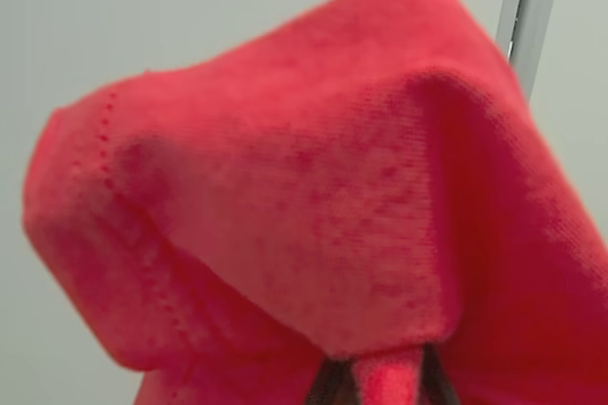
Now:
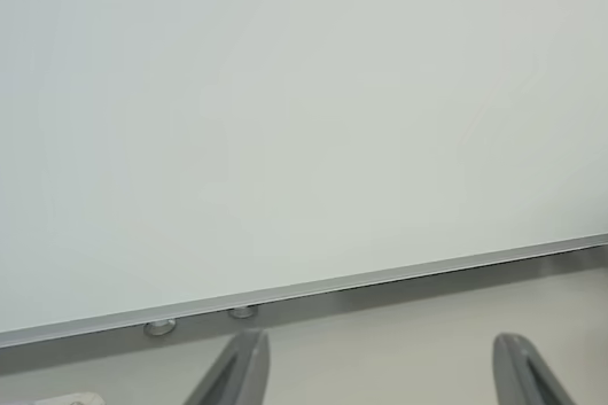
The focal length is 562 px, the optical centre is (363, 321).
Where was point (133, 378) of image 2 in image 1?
out of view
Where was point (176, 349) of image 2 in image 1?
out of view
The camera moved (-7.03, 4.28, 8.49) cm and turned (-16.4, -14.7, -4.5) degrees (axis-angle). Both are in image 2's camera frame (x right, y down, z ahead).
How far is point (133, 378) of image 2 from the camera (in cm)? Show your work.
Same point in image 1: out of view, so can't triangulate
Depth: about 64.5 cm
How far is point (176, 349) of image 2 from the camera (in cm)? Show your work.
Same point in image 1: out of view, so can't triangulate
Depth: about 68.2 cm
